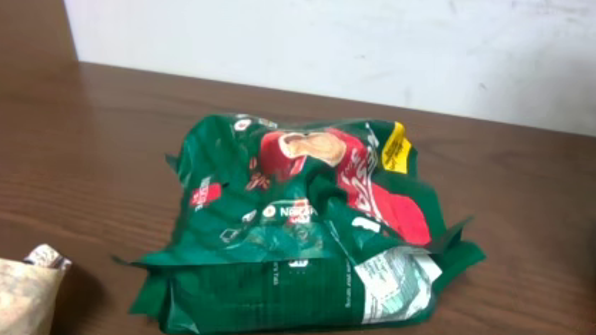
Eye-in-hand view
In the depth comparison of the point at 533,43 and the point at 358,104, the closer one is the point at 533,43.
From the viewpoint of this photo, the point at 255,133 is 36.6 cm away.
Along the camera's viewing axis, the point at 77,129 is 55.9 cm out.
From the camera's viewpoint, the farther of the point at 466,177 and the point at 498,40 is the point at 498,40.
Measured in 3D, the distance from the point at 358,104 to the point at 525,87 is 21.2 cm.
